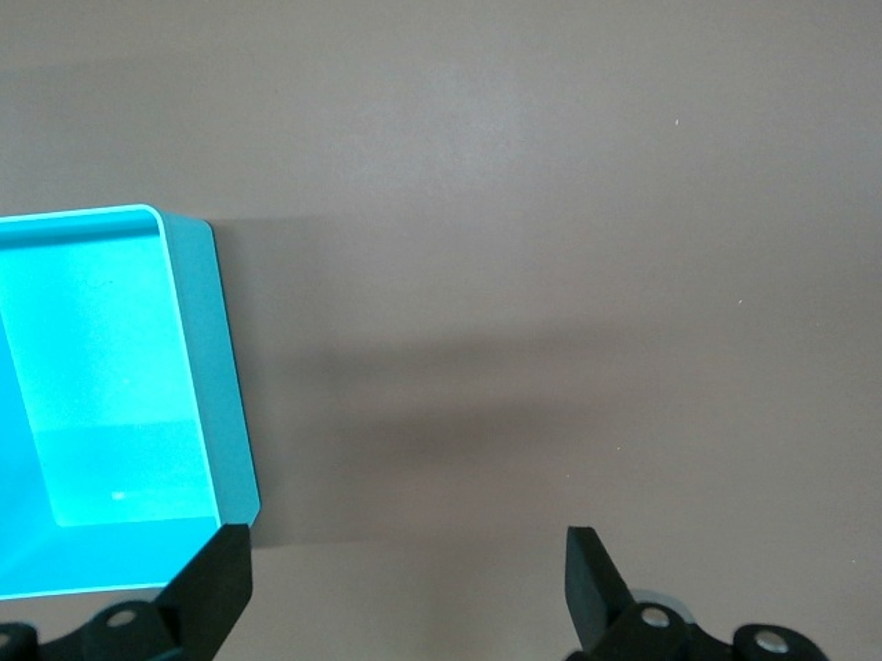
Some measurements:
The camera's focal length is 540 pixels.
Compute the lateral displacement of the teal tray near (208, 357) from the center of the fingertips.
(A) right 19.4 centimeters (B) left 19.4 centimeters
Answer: (B)
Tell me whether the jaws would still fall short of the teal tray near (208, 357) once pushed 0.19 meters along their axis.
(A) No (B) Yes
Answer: (B)
